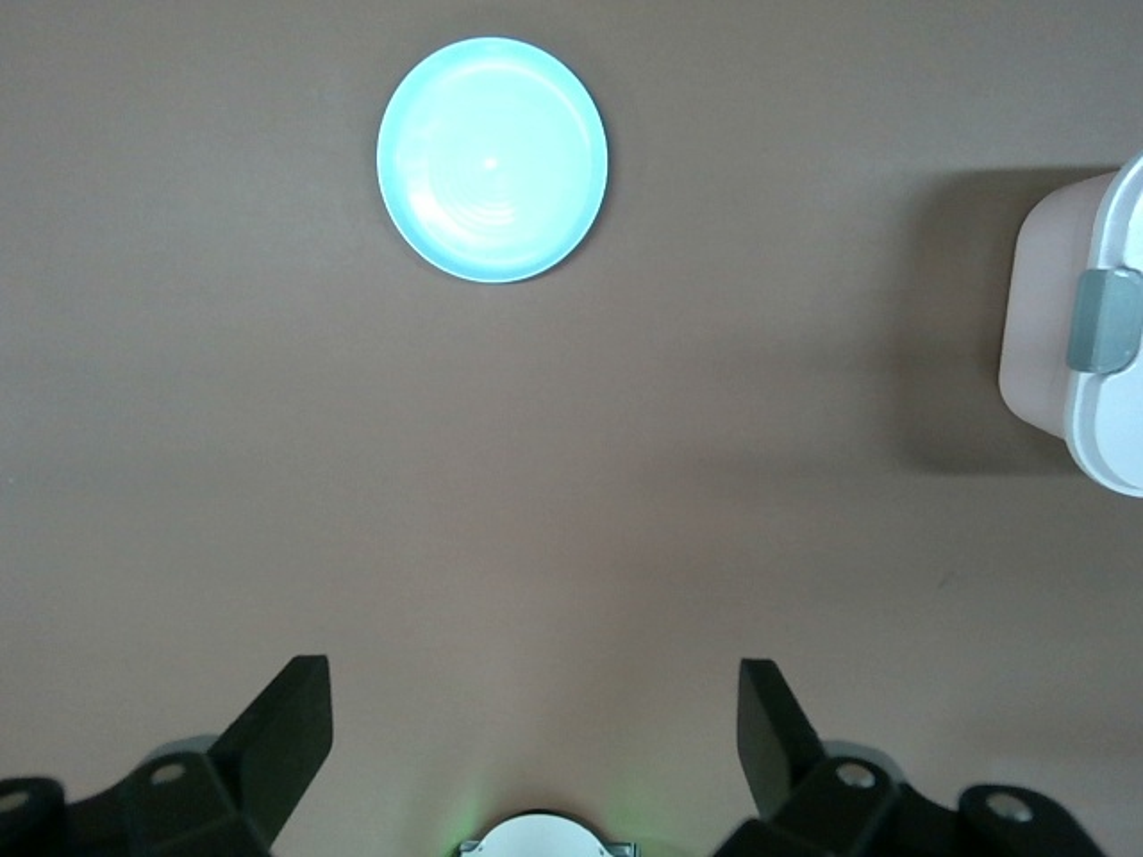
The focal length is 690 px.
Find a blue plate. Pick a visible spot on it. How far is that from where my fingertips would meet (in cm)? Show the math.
Where the fingertips would meet: pixel (533, 697), depth: about 16.4 cm
Blue plate: pixel (490, 143), depth: about 55.4 cm
Forward = object depth - fingertip depth = 55.4 - 16.4 = 39.0 cm
Right of the fingertips: about -6.0 cm
Down from the fingertips: about -29.7 cm
Distance = sqrt(forward^2 + right^2 + down^2) = sqrt(39.0^2 + (-6.0)^2 + (-29.7)^2) = 49.4 cm
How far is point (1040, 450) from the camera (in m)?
0.61
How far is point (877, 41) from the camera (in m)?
0.54
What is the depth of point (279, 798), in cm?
12.7
